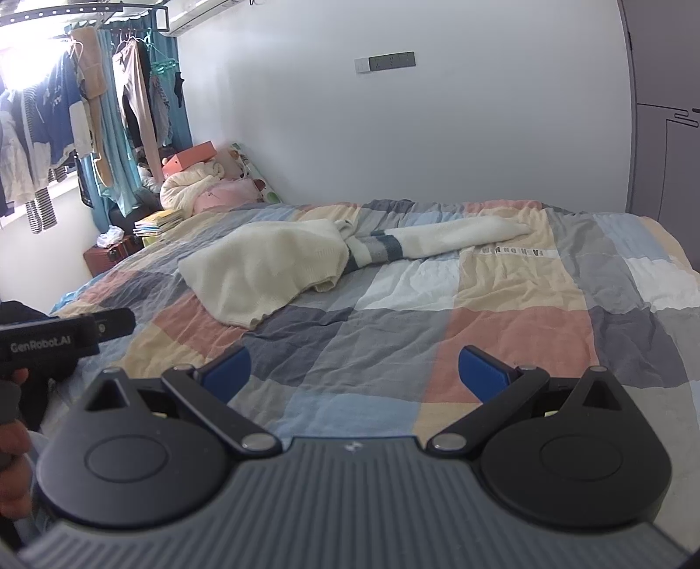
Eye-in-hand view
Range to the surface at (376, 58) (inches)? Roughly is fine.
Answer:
Roughly 61 inches.
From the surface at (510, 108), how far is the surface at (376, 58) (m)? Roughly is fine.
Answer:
Roughly 0.79 meters.
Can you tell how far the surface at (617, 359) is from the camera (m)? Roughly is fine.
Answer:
Roughly 0.33 meters.
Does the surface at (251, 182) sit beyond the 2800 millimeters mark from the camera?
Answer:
No.
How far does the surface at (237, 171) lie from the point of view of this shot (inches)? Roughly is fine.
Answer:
Roughly 86 inches.
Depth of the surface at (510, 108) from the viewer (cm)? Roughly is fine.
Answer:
Roughly 144 centimeters.
